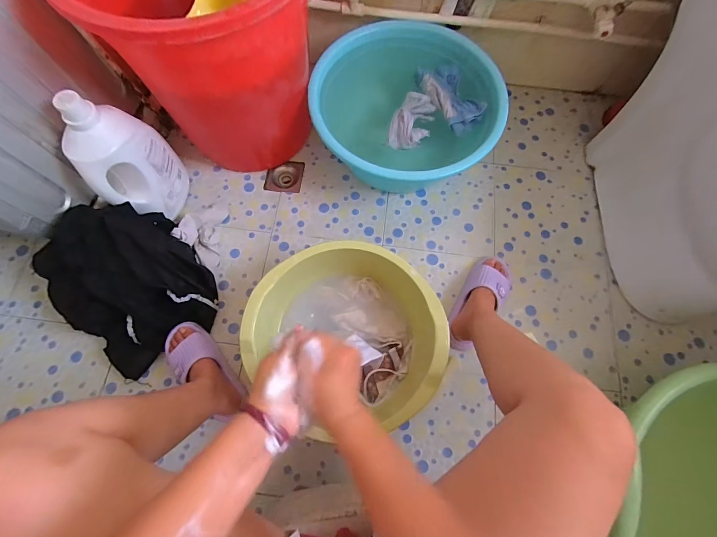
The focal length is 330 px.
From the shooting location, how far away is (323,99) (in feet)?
2.703

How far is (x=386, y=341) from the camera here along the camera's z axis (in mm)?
738

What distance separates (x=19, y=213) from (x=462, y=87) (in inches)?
39.49

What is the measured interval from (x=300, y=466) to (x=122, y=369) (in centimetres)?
44.9

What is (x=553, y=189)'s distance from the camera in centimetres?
91.7

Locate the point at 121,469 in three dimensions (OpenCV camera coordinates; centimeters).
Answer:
(-27.2, 23.0, 37.7)

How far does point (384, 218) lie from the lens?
0.893m

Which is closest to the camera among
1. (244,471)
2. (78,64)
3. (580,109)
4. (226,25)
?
(244,471)

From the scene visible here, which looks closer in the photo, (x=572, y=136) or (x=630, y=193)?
(x=630, y=193)

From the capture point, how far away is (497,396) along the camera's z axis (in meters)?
0.539

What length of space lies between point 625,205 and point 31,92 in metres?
1.291

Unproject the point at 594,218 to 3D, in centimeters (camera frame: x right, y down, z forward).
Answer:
(63.4, -13.4, 88.4)

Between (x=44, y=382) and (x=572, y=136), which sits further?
(x=572, y=136)

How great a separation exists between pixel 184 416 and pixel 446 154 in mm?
841

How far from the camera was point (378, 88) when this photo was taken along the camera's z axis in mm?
865

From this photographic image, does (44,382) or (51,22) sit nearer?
(51,22)

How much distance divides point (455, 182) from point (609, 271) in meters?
0.452

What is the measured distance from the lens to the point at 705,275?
2.171 ft

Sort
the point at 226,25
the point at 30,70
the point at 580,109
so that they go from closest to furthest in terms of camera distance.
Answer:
the point at 226,25
the point at 30,70
the point at 580,109

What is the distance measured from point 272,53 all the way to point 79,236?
540 millimetres

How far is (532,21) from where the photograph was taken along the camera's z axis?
0.812 meters

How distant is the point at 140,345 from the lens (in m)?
0.734

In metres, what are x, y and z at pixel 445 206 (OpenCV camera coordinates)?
(0.238, -0.169, 0.901)
